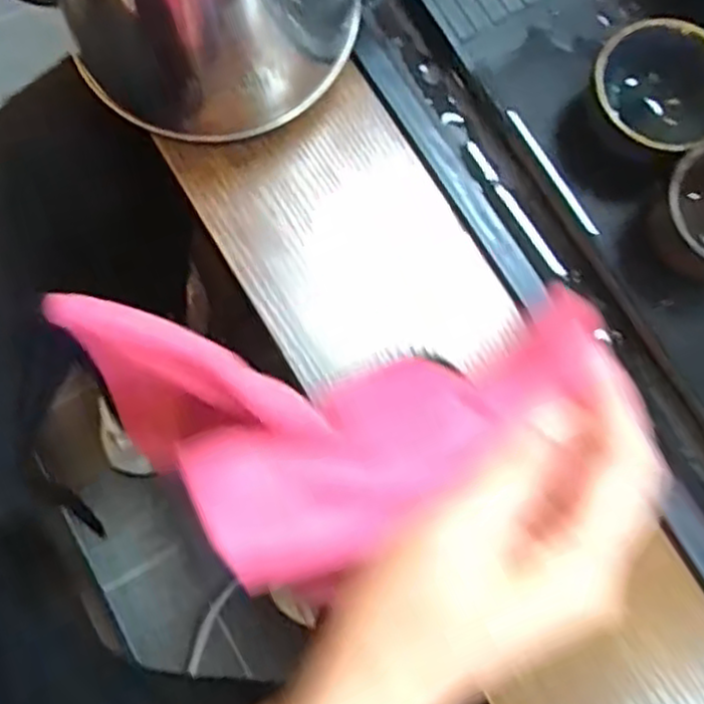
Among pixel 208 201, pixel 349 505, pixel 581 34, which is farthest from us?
pixel 581 34

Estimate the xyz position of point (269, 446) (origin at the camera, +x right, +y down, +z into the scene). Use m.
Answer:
(-0.025, 0.028, 0.213)

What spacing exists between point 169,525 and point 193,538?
0.033m

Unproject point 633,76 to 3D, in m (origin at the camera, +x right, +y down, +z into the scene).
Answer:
(0.135, -0.133, 0.356)

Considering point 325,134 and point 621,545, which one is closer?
point 621,545

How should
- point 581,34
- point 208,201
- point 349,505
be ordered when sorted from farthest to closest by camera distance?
point 581,34
point 208,201
point 349,505

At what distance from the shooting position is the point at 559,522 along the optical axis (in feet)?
0.695

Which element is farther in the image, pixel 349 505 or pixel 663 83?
pixel 663 83

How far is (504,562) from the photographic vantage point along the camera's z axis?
0.684 feet

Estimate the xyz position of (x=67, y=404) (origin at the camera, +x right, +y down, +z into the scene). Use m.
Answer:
(-0.348, 0.064, 0.859)

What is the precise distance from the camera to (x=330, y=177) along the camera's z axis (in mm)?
362

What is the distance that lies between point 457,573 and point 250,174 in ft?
0.724

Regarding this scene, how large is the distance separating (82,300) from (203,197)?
0.405 ft

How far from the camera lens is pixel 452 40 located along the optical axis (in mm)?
379

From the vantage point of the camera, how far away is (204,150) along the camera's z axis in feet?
1.125

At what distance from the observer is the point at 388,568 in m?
0.210

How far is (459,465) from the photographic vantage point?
0.210m

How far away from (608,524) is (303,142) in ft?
0.749

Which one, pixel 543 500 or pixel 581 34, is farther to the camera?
pixel 581 34

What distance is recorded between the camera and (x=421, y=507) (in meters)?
0.208

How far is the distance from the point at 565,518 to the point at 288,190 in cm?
21.4

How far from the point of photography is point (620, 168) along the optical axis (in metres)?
0.375

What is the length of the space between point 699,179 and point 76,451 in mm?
737
